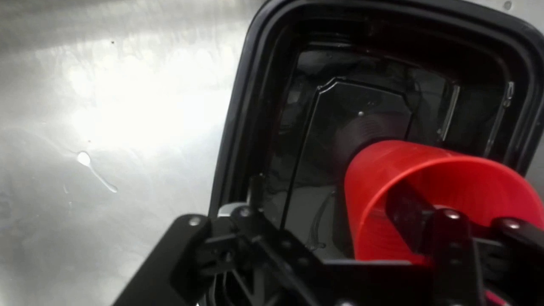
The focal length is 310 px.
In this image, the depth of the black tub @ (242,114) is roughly 18 centimeters.
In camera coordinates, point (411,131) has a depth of 20 centimeters.
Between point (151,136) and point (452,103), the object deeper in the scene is point (151,136).
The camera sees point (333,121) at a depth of 21 centimeters.
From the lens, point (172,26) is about 21 centimeters away.
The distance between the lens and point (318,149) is 22 centimeters.
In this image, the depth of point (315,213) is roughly 23 centimeters.
